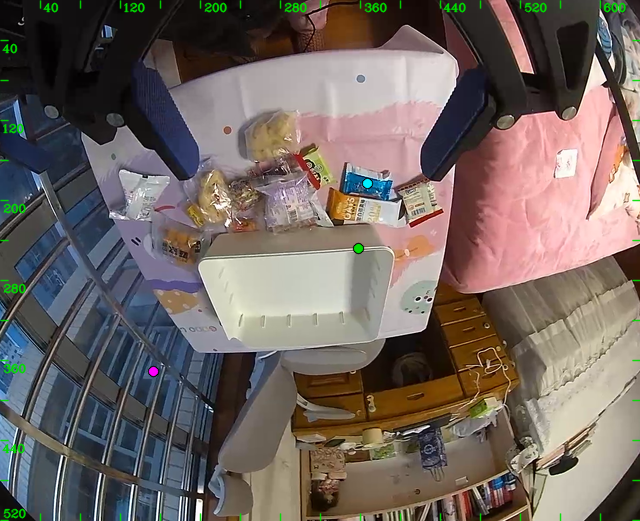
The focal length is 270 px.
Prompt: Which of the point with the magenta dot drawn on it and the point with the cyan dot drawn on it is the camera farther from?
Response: The point with the magenta dot drawn on it.

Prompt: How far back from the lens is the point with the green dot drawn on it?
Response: 39.8 centimetres.

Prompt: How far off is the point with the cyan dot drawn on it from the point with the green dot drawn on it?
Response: 10.5 centimetres.

